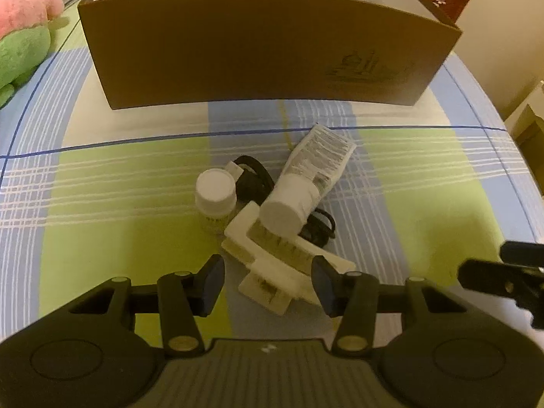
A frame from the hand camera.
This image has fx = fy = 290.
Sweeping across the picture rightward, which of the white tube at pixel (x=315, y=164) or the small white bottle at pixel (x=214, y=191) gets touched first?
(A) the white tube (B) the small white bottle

B

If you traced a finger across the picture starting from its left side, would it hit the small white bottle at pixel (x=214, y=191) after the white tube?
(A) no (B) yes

A

